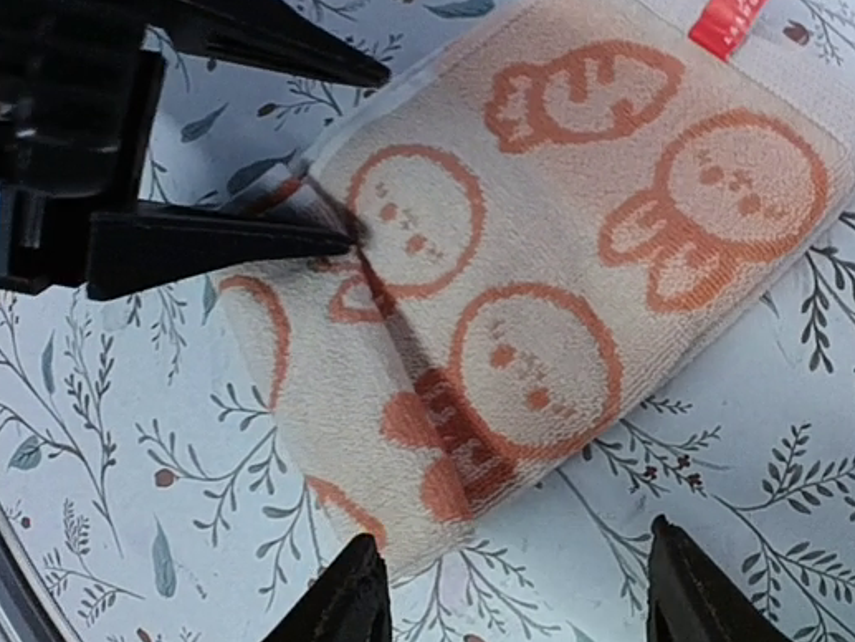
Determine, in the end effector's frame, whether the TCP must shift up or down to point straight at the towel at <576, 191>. Up
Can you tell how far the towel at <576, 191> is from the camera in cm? Approx. 16.3 cm
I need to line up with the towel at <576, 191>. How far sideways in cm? Right: 1.8 cm
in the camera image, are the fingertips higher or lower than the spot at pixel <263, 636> Higher
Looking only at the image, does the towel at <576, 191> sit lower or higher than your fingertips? Higher
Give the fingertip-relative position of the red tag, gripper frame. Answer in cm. Right: 6.7 cm, up: 9.1 cm and forward: 11.2 cm
